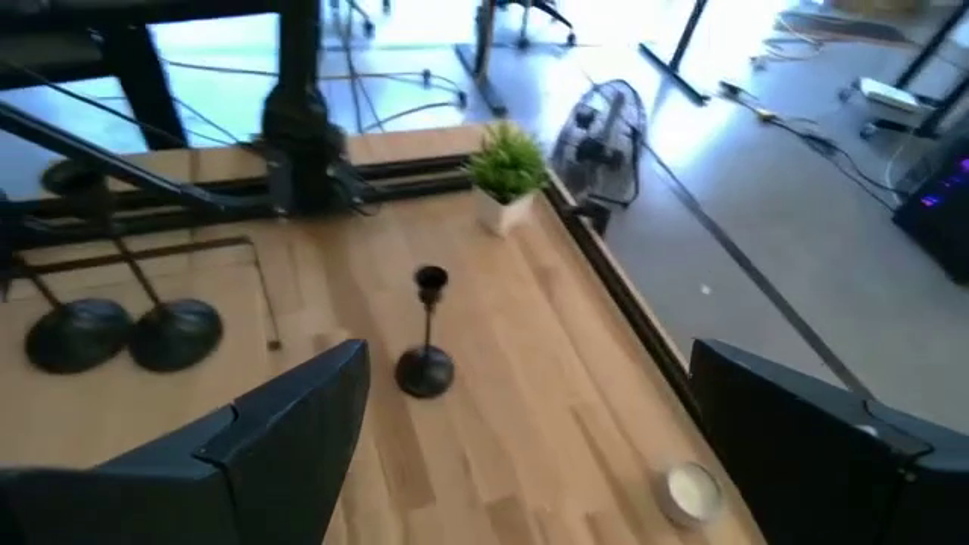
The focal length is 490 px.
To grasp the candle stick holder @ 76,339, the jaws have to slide left.
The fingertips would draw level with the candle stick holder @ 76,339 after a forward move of twenty-three centimetres.
